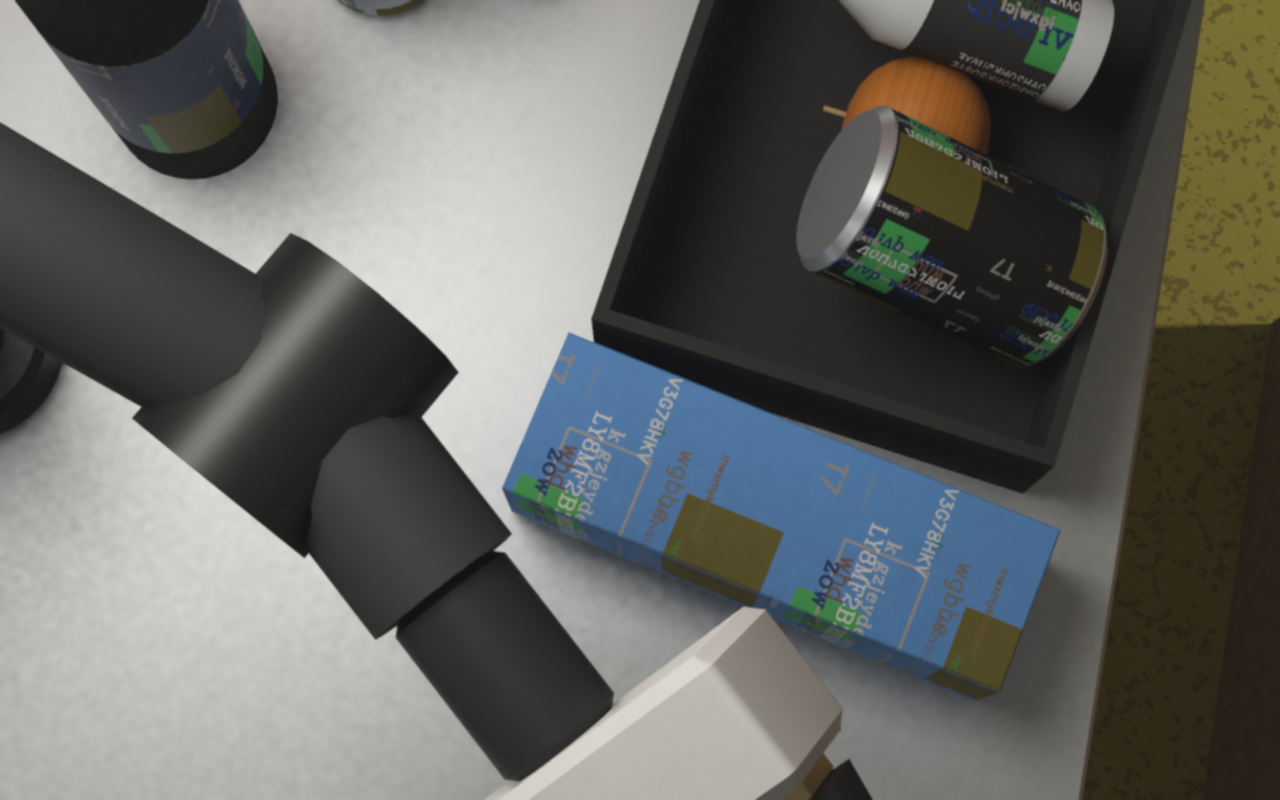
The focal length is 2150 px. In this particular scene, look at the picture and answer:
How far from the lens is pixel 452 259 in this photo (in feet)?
3.203

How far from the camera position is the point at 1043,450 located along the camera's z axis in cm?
88.3

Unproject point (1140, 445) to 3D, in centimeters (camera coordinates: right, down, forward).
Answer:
(44.4, 4.0, 191.0)

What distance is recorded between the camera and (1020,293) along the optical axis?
0.869 meters

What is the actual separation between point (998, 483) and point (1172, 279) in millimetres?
1050

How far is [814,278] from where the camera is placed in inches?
38.24

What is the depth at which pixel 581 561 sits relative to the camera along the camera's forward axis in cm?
95.0

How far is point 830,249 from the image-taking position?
2.825 ft

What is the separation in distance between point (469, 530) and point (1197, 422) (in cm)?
141.7

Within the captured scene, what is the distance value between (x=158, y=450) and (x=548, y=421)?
19.0 cm

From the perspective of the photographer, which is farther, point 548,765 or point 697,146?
point 697,146

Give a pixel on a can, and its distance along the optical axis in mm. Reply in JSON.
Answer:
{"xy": [951, 237], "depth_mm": 856}

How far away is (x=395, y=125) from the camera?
3.243 ft

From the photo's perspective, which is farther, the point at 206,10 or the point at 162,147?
the point at 162,147

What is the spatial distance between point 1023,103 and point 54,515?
0.475m

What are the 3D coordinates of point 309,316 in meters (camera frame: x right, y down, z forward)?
(-0.092, -0.023, 0.599)

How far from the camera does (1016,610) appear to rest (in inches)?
34.47

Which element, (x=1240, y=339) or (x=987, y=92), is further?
(x=1240, y=339)
